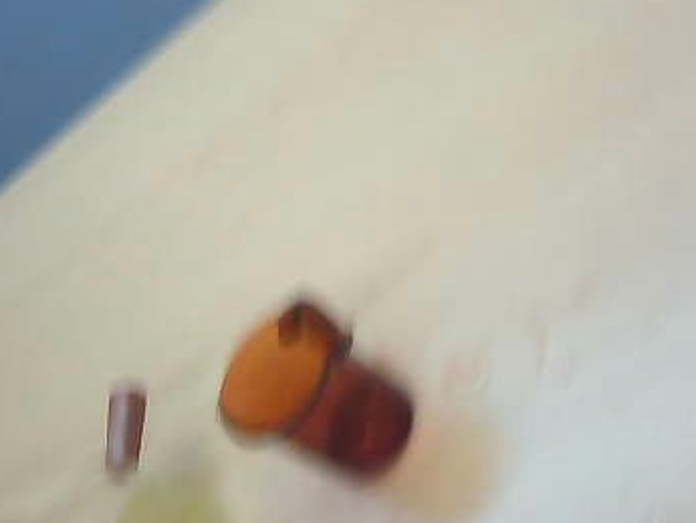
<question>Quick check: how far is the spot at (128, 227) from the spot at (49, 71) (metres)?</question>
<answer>My estimate is 1.334 m.</answer>
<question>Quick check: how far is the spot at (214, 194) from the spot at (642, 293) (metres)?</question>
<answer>My estimate is 0.304 m.</answer>
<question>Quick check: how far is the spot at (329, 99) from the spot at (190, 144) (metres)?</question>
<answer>My estimate is 0.130 m.</answer>
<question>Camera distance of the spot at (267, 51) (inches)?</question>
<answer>It's 24.6 in away.</answer>
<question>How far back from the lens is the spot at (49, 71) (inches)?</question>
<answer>Roughly 72.0 in from the viewpoint.</answer>
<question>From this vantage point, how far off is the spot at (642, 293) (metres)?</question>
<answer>About 0.347 m from the camera.</answer>
